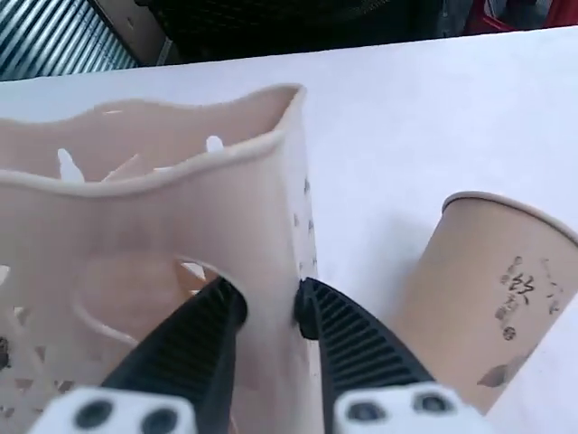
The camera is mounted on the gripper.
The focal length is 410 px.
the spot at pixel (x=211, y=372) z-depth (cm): 9
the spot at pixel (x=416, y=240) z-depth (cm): 25
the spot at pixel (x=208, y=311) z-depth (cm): 11
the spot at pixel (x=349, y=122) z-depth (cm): 31
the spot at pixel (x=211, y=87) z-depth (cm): 35
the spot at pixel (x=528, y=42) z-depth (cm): 32
